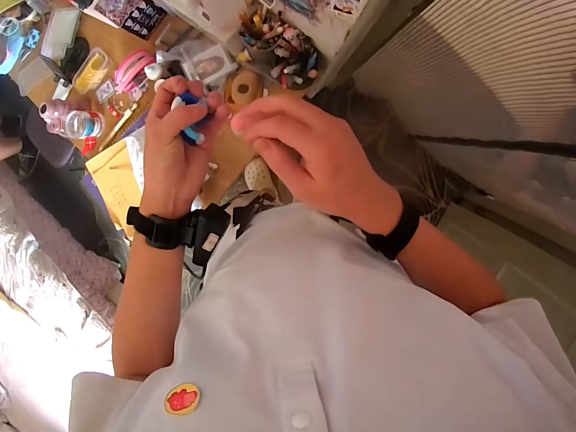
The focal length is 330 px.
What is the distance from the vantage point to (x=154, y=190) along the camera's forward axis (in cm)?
32.0

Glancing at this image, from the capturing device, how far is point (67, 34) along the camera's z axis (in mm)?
585

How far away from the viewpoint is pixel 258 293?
292 mm

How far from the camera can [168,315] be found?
35.0 cm

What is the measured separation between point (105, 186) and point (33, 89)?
1.185ft

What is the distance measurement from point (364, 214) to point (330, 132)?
85 mm

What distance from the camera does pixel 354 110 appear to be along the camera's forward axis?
1.352 m

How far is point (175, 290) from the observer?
35.5 cm

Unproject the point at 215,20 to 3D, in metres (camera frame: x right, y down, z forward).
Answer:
(-0.128, -0.337, 0.492)

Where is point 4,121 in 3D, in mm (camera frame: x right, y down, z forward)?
(-1502, -468, 1208)

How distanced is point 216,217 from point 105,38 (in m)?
0.607

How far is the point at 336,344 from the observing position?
0.225m

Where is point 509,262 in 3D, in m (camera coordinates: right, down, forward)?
(0.695, 0.157, 0.868)

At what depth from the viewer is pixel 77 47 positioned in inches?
24.25

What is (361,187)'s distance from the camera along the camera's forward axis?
11.74 inches
